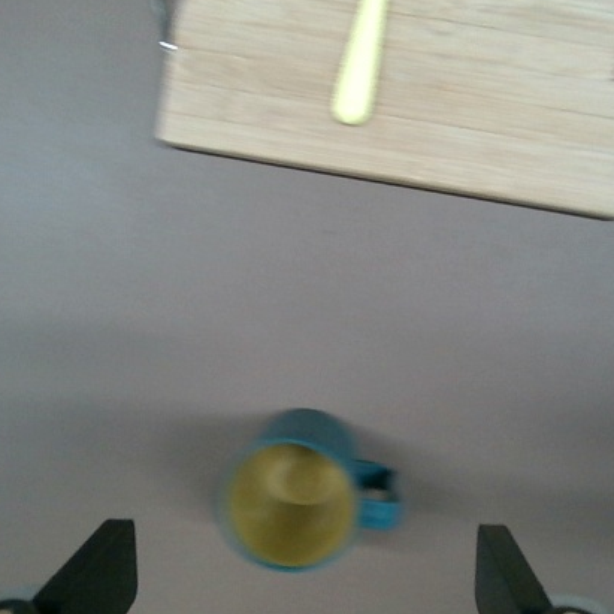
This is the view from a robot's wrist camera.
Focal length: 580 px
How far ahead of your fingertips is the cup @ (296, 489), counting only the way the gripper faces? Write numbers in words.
ten inches
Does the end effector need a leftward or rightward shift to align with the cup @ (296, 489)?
left
